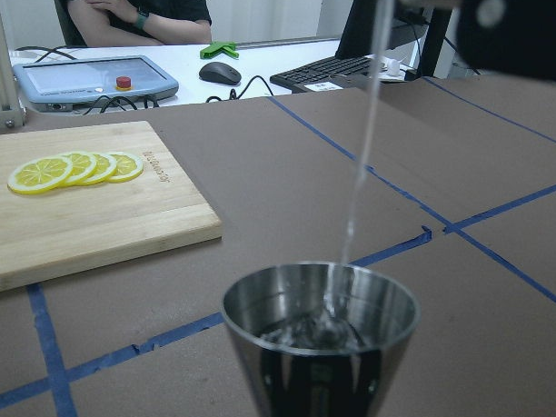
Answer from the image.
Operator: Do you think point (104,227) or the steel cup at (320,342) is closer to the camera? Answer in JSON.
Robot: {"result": "steel cup at (320,342)"}
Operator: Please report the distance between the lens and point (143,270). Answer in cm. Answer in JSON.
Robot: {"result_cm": 35.1}
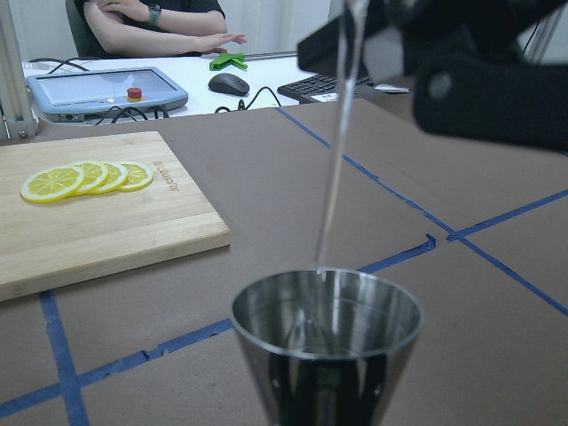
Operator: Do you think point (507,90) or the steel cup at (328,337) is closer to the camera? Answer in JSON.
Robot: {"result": "point (507,90)"}
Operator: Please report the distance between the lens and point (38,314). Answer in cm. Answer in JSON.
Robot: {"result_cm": 30.5}
